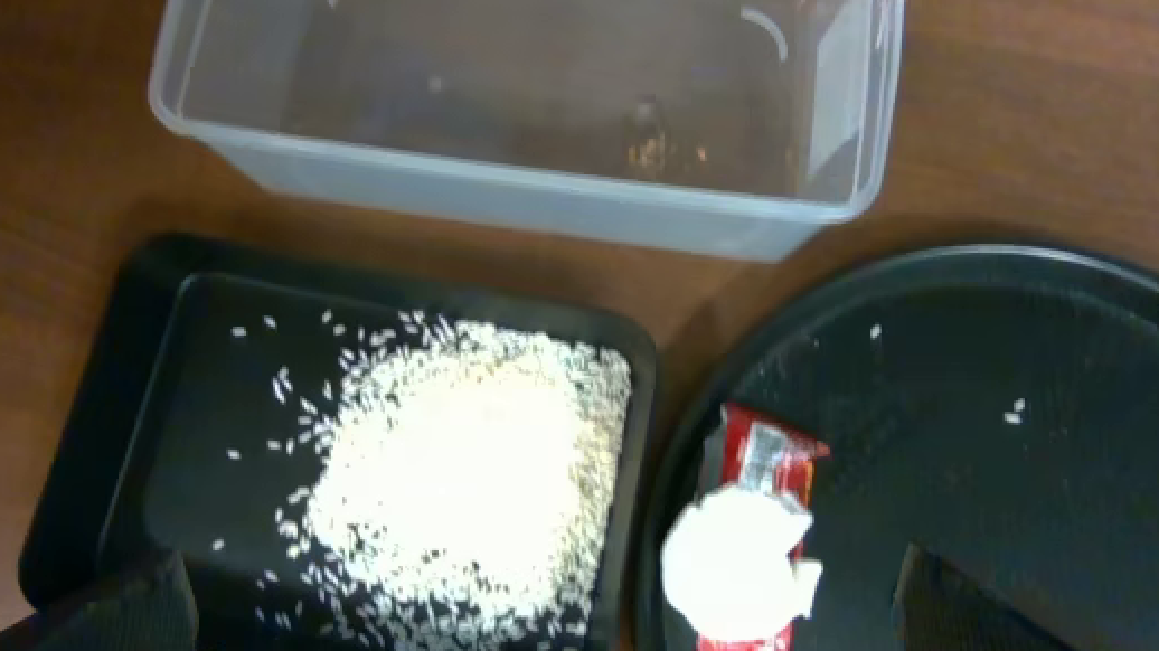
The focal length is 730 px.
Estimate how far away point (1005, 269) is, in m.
0.374
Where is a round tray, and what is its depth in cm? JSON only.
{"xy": [1088, 504], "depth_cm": 35.5}
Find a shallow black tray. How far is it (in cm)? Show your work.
Location: (148, 491)
Endpoints: (75, 402), (627, 536)
Apparent size = sqrt((627 - 75)**2 + (536 - 402)**2) = 568 px
Real size ~ 27.2 cm
Depth = focal length * real size / apparent size = 730 * 27.2 / 568 = 35.0 cm
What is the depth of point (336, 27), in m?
0.431
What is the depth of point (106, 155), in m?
0.419
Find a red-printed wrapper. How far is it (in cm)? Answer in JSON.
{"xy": [764, 453], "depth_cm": 33.0}
